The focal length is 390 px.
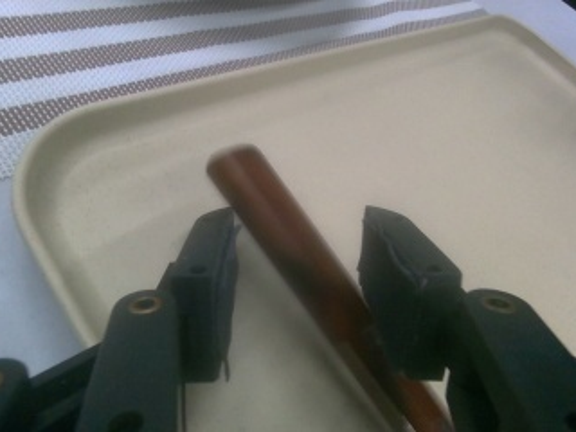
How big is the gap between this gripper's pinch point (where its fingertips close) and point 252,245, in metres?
0.01

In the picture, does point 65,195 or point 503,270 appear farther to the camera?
point 503,270

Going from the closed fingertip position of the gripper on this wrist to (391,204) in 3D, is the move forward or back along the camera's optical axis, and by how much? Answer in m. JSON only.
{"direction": "forward", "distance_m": 0.051}

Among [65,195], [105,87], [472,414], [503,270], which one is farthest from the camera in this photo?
[503,270]

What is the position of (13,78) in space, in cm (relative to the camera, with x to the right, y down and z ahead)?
(-9.5, -4.8, 12.8)

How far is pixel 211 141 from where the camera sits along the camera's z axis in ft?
0.47

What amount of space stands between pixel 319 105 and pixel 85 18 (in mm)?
106

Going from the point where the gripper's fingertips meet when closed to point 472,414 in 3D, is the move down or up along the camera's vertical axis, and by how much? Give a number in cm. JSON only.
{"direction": "down", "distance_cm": 2.5}

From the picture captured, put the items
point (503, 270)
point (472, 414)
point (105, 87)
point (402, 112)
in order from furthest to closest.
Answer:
1. point (402, 112)
2. point (503, 270)
3. point (105, 87)
4. point (472, 414)

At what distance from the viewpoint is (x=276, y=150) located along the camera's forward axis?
6.09 inches

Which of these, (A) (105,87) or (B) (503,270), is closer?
(A) (105,87)

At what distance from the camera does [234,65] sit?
0.18 metres

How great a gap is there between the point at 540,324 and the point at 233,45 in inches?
6.63

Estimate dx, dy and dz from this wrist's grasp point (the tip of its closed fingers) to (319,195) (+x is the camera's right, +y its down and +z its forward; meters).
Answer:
(0.010, -0.015, 0.037)

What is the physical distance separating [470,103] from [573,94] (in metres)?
0.13

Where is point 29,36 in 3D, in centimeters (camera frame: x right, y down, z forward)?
(-9.7, -6.8, 14.0)

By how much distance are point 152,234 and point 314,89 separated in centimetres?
11.0

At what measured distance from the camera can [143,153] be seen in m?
0.13

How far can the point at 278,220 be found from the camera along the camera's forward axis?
94 millimetres

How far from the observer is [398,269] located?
0.261ft

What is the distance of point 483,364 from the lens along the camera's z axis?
0.199 ft

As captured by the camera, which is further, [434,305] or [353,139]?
[353,139]

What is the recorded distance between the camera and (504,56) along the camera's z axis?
11.80 inches

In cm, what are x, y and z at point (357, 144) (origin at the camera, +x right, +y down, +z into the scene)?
(3.0, -3.2, 17.7)

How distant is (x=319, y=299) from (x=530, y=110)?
24.4 cm

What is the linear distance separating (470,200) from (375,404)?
12.0 centimetres

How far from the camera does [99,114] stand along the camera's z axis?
0.394ft
